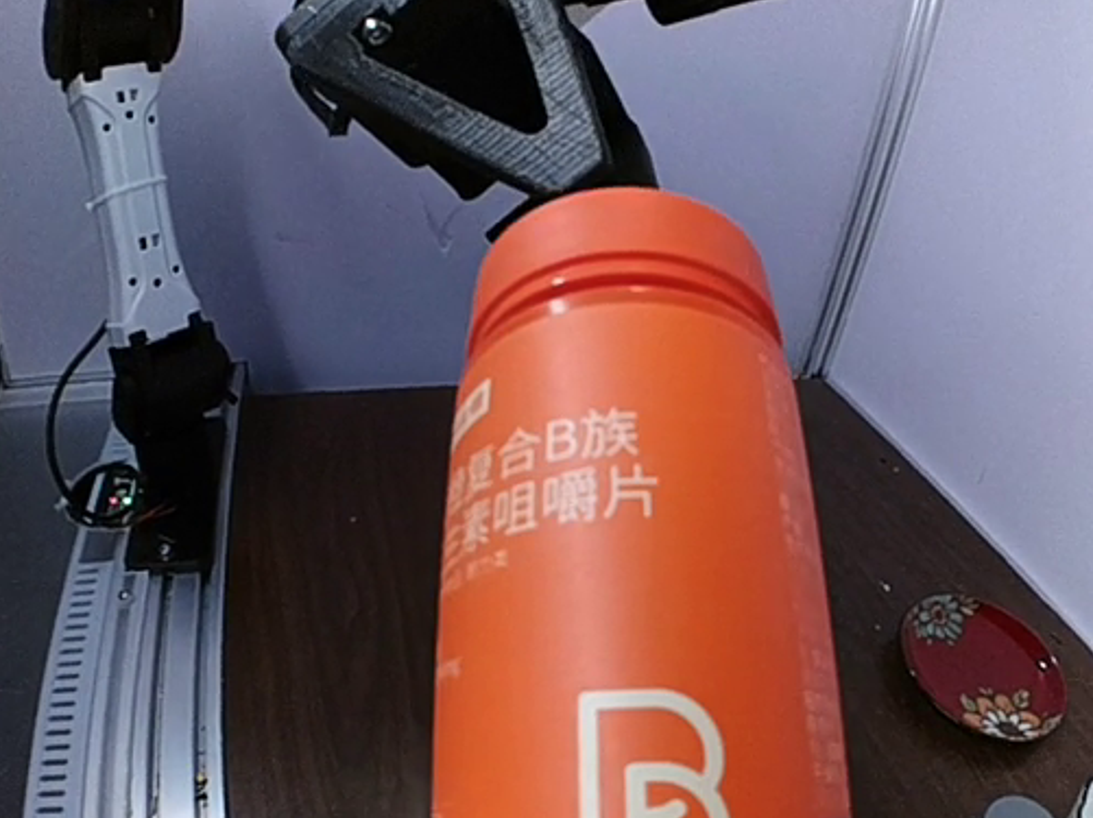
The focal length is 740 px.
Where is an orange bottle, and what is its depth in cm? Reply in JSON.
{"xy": [644, 790], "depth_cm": 6.5}
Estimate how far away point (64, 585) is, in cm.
42.5
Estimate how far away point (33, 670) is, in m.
0.363
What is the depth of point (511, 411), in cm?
8.9
